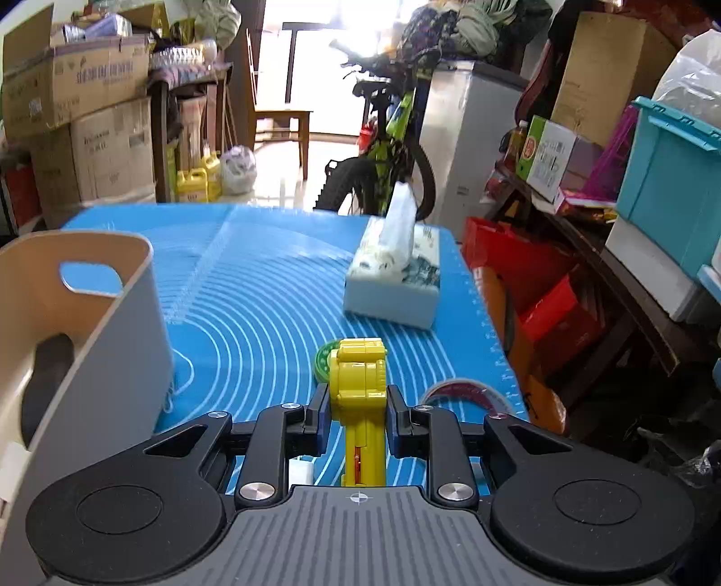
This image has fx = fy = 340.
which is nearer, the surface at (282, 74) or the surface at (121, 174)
the surface at (121, 174)
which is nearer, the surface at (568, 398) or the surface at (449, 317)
the surface at (449, 317)
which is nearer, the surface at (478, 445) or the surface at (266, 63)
the surface at (478, 445)
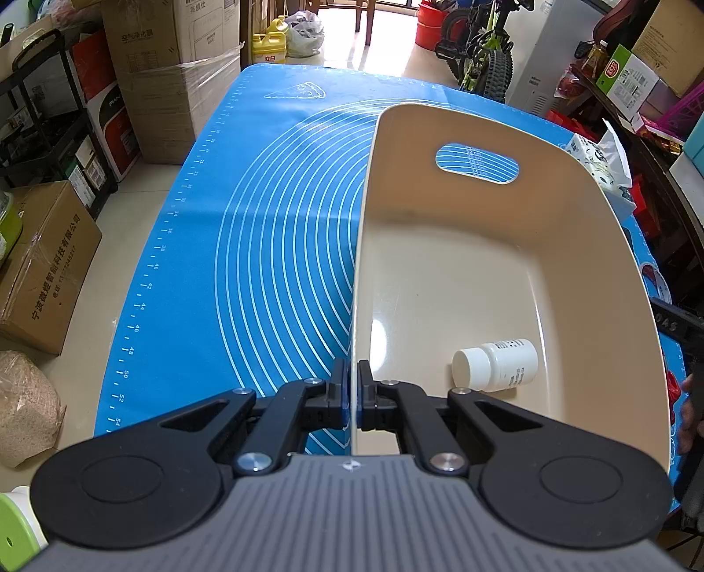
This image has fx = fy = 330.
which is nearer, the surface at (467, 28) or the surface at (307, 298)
the surface at (307, 298)
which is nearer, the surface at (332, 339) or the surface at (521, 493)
the surface at (521, 493)
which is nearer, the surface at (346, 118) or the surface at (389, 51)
the surface at (346, 118)
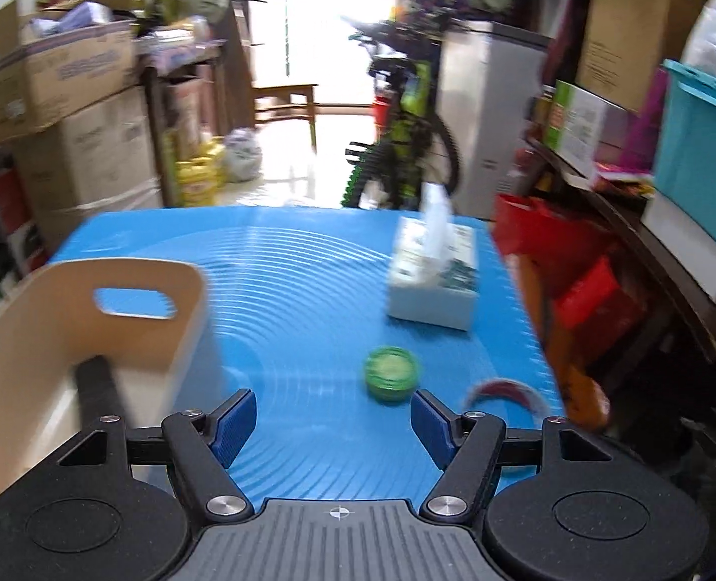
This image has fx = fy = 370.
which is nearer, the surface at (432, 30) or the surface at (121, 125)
the surface at (121, 125)
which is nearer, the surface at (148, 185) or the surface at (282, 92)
the surface at (148, 185)
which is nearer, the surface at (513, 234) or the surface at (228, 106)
the surface at (513, 234)
